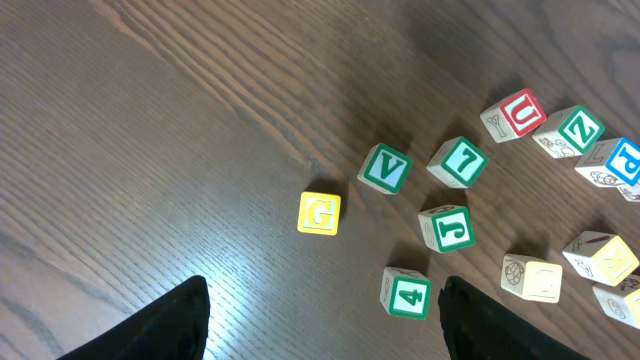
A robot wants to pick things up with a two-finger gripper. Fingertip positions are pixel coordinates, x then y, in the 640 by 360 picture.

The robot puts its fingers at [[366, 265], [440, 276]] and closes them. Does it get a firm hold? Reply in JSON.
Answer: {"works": true}

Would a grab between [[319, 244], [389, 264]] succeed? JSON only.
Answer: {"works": false, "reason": "finger_hits_object"}

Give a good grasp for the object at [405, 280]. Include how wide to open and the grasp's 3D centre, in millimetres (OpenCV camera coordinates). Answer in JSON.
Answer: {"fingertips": [[358, 283], [442, 291]], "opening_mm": 72, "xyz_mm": [66, 89, 270]}

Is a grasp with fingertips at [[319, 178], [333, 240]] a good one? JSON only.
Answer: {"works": true}

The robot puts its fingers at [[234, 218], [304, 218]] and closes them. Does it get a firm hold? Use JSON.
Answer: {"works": false, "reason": "finger_hits_object"}

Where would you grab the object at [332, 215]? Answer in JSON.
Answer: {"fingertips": [[286, 207], [349, 214]]}

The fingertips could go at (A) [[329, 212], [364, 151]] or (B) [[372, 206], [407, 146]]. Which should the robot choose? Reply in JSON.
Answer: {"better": "B", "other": "finger_hits_object"}

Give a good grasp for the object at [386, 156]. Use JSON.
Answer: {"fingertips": [[352, 154], [408, 185]]}

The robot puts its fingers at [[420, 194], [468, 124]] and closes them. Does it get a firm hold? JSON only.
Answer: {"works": true}

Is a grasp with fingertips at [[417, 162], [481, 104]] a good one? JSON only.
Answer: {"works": false, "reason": "blocked"}

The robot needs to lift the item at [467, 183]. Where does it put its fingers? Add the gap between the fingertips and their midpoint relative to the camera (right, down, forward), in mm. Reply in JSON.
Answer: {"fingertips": [[419, 194], [481, 134]], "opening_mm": 75, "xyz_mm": [109, -14, 275]}

